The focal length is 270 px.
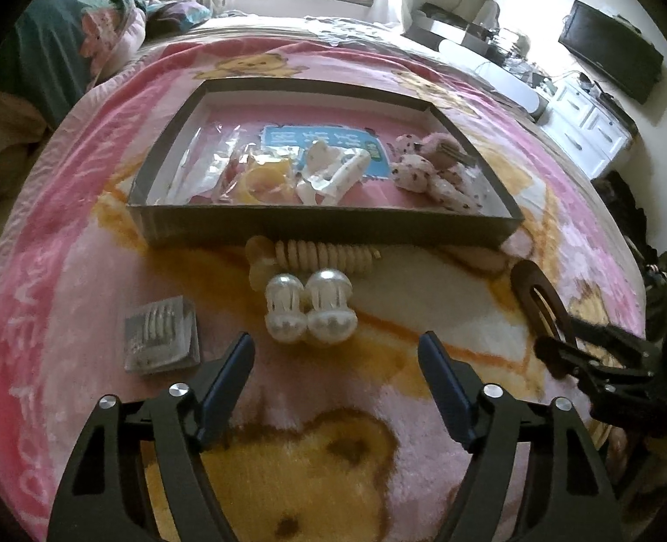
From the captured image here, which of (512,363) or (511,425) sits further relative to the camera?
(512,363)

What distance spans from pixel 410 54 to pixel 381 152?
2.332ft

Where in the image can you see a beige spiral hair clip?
(322, 255)

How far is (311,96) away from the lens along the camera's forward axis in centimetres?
28.0

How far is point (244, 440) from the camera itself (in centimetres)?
10.3

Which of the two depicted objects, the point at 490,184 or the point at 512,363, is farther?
the point at 490,184

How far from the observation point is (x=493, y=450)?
0.150 ft

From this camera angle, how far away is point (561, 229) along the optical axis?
283 millimetres

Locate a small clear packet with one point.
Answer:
(162, 336)

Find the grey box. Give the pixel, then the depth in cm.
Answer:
(326, 229), 16.1 cm

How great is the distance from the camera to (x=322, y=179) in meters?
0.170

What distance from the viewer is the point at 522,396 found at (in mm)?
136

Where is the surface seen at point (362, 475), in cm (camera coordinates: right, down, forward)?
(1.4, 9.8, 10.1)

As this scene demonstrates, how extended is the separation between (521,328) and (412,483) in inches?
5.60

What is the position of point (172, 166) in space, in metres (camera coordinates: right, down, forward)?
(-0.133, -0.086, 0.182)

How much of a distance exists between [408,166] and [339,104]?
173 millimetres

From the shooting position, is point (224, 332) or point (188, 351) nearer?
point (188, 351)

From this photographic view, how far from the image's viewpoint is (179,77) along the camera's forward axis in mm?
311

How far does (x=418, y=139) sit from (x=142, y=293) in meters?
0.252

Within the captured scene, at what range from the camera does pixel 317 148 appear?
0.182 m
